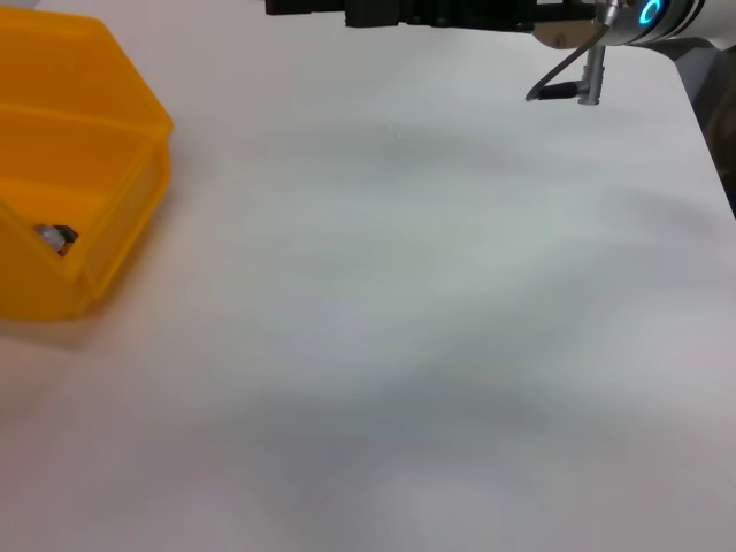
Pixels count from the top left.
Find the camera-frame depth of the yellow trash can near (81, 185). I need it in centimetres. Around 46.3 centimetres
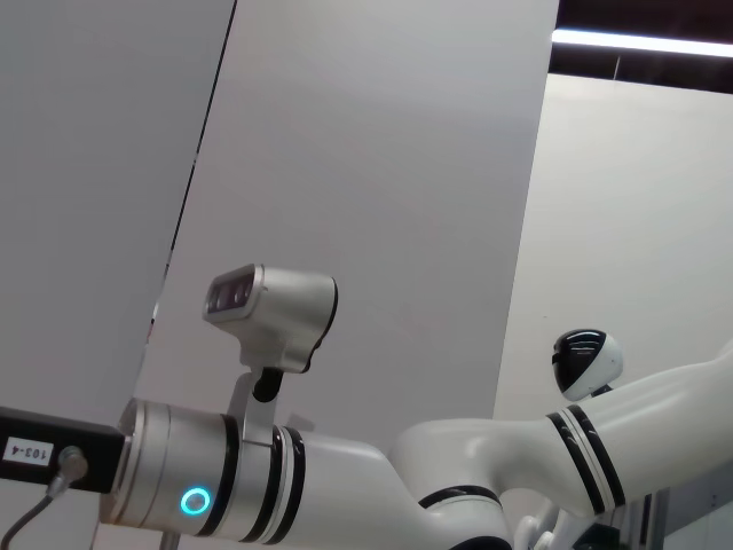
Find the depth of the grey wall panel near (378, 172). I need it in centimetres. Around 83.1 centimetres
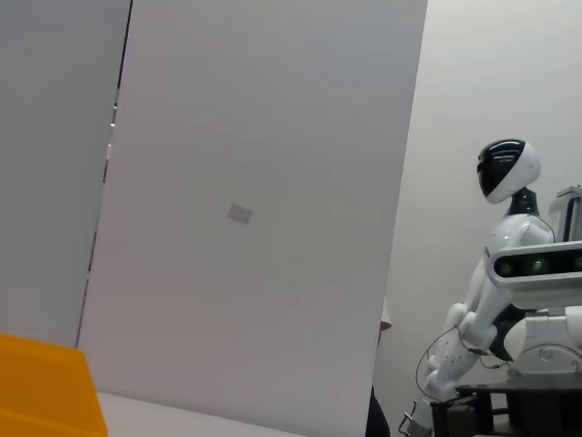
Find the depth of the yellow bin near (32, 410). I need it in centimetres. Around 51.2 centimetres
